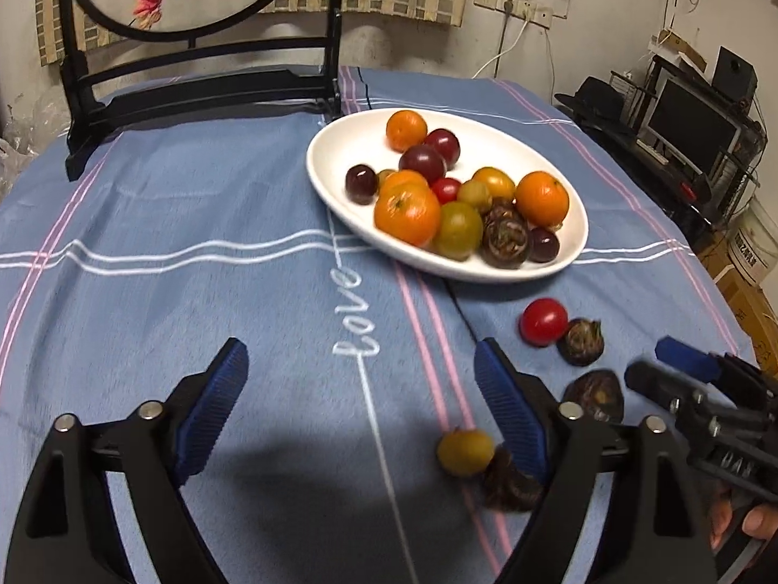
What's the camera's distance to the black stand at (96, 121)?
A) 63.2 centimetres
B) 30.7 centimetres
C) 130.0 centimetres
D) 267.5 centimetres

B

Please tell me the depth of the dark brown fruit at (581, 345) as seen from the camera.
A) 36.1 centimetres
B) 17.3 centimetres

B

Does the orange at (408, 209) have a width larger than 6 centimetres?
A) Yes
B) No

B

